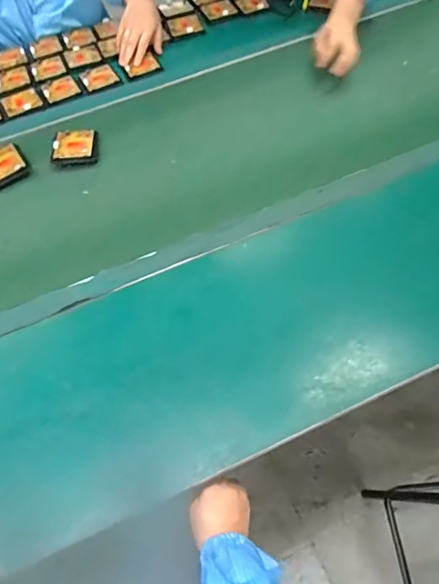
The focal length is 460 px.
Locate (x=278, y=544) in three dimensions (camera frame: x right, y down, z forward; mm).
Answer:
(150, 638, 1154)

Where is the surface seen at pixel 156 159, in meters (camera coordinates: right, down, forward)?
(-0.112, -0.237, 0.819)

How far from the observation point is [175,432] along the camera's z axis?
2.085 feet

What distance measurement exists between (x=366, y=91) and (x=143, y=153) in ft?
1.521

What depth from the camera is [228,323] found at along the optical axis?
67.4 cm

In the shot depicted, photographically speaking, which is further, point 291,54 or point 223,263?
point 291,54

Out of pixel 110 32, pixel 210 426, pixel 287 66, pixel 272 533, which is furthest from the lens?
pixel 272 533

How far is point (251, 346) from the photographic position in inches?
26.51

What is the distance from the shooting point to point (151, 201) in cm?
77.9

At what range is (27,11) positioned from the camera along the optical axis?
107.7cm

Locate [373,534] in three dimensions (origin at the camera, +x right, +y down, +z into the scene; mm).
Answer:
(363, 570, 1073)

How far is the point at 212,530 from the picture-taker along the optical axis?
543 millimetres

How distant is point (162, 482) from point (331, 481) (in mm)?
668

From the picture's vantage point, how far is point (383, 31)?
0.979 meters

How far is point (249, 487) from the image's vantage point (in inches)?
47.09

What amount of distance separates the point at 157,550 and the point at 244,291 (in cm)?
87.0

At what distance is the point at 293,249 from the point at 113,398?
0.351 m

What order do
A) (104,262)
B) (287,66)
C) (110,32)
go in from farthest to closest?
(110,32)
(287,66)
(104,262)

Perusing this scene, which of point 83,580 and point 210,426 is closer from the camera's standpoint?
point 210,426

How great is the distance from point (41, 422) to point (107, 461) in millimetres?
102

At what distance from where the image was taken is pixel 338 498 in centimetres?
112.8

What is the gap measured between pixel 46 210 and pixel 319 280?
474 millimetres

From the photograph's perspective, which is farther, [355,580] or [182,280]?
[355,580]
